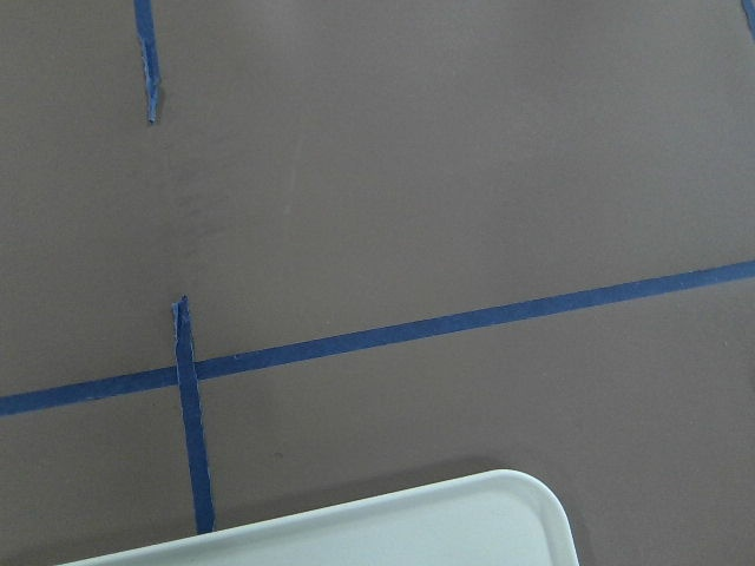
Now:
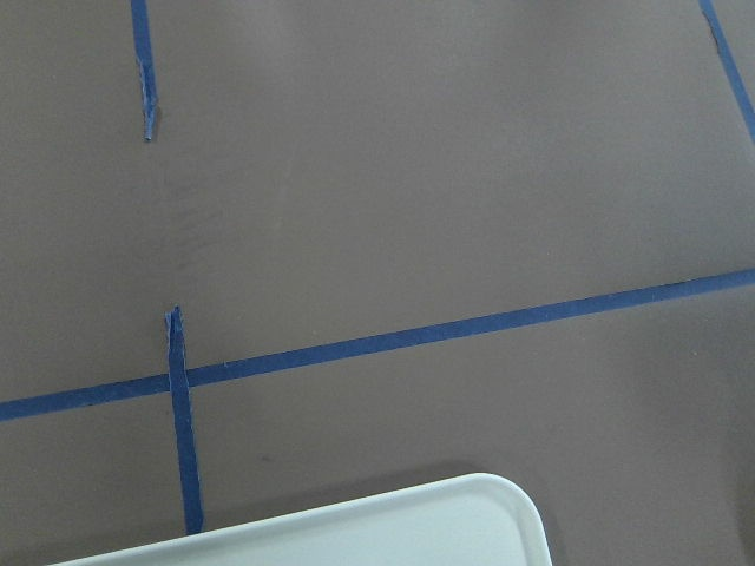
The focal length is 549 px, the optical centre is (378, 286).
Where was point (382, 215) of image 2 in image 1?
[397, 199]
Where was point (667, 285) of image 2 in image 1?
[696, 272]
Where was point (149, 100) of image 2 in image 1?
[151, 80]
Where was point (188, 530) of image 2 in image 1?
[198, 528]
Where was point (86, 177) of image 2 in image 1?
[88, 161]
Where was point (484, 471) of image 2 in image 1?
[505, 467]
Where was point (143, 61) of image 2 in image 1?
[145, 40]
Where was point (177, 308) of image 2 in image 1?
[184, 298]
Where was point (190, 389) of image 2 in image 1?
[199, 382]
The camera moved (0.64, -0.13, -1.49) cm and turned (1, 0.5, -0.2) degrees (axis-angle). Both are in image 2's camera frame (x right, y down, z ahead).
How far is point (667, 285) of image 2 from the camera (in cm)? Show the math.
Match in image 1: (696, 272)
Lens distortion: small
Without the rotation = (696, 272) rotated by (-1, -0.5, 0.2) degrees = (690, 283)
Disparity in x = 690 - 667 = 23 px
Pixels from centre = 690 - 378 = 312 px
Depth = (focal length · move right - pixels from centre · move ahead) / disparity = (549 · 0.64 - 312 · (-1.49)) / 23 = (351.36 - (-464.88)) / 23 = 816.24 / 23 = 35.5 cm
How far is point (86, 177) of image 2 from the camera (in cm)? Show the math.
Match in image 1: (88, 161)
Lens distortion: small
Without the rotation = (88, 161) rotated by (-1, -0.5, 0.2) degrees = (83, 169)
Disparity in y = 169 - 177 = -8 px, too small to triangulate
Estimated depth ≈ 32.8 cm
